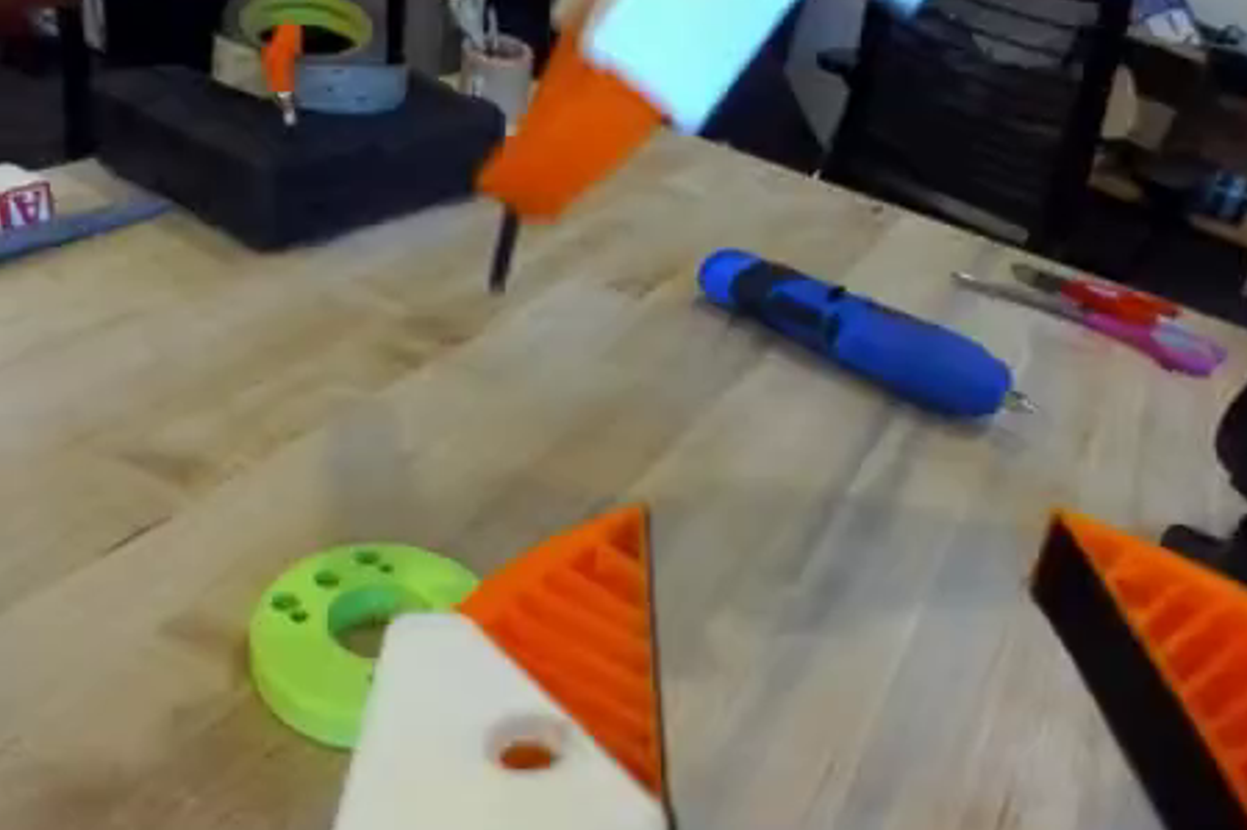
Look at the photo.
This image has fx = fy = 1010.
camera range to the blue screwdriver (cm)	59.1
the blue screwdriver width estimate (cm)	4.3
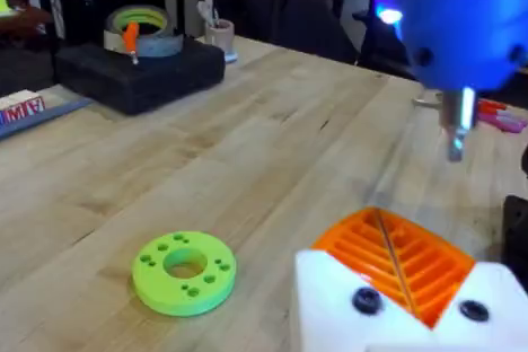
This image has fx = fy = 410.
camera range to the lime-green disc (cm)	37.6
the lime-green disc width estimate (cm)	8.6
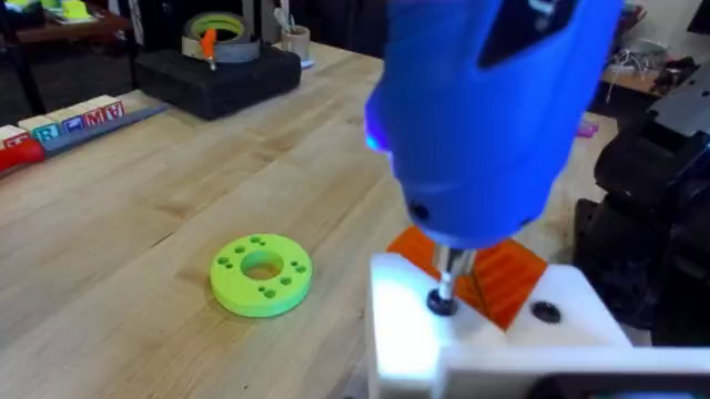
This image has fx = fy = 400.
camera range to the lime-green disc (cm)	37.6
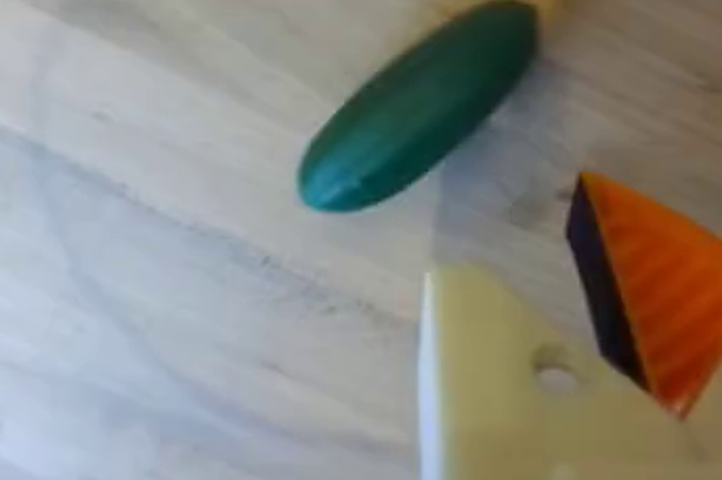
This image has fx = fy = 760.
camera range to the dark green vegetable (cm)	22.9
